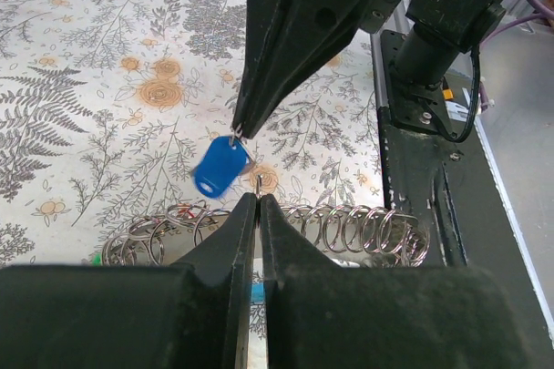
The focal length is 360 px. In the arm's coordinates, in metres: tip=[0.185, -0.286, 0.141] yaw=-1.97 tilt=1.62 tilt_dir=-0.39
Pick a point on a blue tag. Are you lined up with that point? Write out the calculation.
Blue tag: pixel (225, 159)
Spot straight below the gripper: (225, 305)
Gap right in the image ≈ -0.013 m
Gap up in the image ≈ 0.039 m
Image right, in the arm's axes = (cos(yaw), sin(yaw)) = (cos(-1.97), sin(-1.97)) = (-0.389, -0.921)
Image up, in the arm's axes = (-sin(yaw), cos(yaw)) = (0.921, -0.389)
Move = gap right × image right + gap up × image up = -0.013 × (-0.389, -0.921) + 0.039 × (0.921, -0.389) = (0.041, -0.003) m
New position = tip + move = (0.185, -0.286) + (0.041, -0.003) = (0.226, -0.289) m
Distance to move = √(0.041² + (-0.003)²) = 0.041 m
Lined up (within 0.02 m)? 0.041 ≥ 0.02, so no
